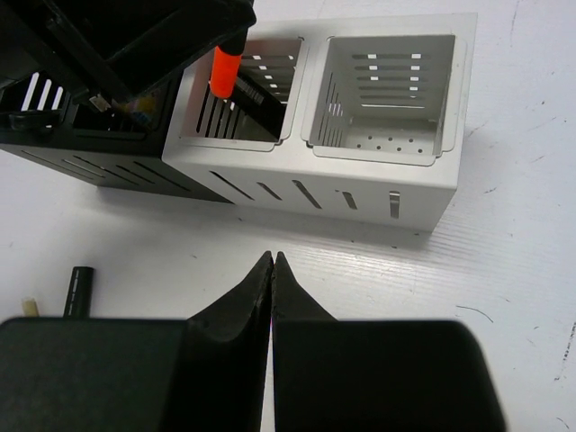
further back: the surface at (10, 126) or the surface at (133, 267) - The surface at (133, 267)
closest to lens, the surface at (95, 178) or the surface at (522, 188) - The surface at (522, 188)
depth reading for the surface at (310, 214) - 332 mm
